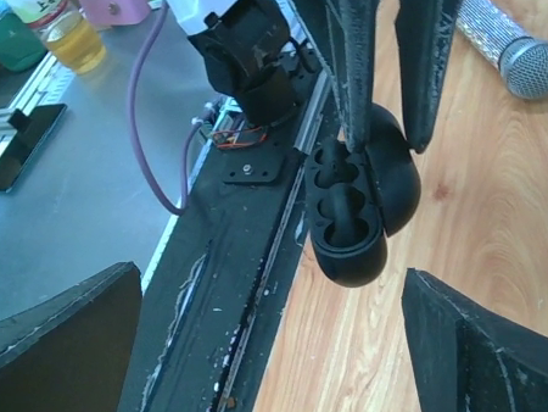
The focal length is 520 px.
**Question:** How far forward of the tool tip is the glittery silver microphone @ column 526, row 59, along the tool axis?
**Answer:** About 30.2 centimeters, forward only.

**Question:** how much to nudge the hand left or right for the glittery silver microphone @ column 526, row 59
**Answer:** 20.5 centimeters to the right to line up with the glittery silver microphone @ column 526, row 59.

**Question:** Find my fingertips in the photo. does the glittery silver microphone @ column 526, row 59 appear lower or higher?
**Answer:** In the photo, the glittery silver microphone @ column 526, row 59 appears higher than the fingertips.

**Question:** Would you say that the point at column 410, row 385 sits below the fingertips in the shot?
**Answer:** Yes.

